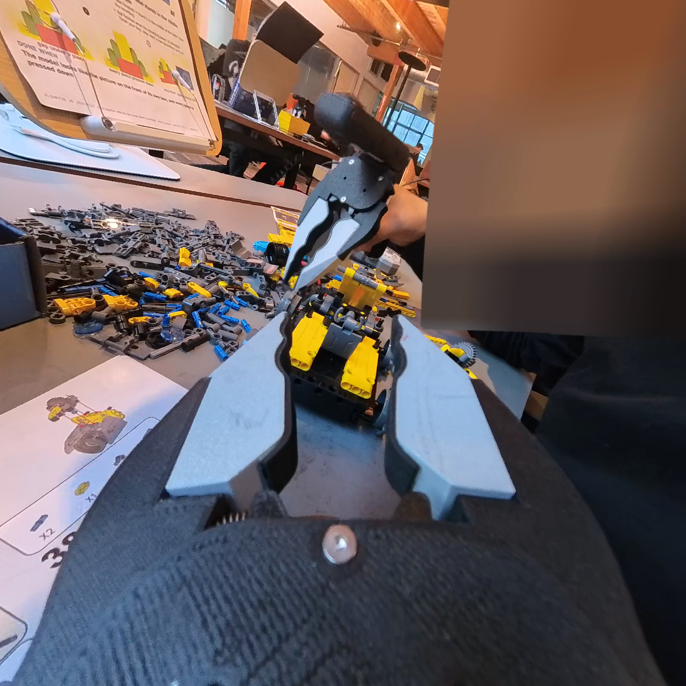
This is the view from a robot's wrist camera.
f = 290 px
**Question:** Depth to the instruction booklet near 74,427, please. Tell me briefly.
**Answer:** Measured from the camera, the instruction booklet near 74,427 is 14.9 cm away.

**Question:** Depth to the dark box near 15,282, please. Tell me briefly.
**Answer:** Measured from the camera, the dark box near 15,282 is 16.6 cm away.

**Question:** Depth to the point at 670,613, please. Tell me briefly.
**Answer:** Measured from the camera, the point at 670,613 is 15.2 cm away.

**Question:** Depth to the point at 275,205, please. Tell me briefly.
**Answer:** Measured from the camera, the point at 275,205 is 63.4 cm away.

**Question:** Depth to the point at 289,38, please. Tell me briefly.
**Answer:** Measured from the camera, the point at 289,38 is 149.0 cm away.

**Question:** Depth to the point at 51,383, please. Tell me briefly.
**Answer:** Measured from the camera, the point at 51,383 is 16.2 cm away.

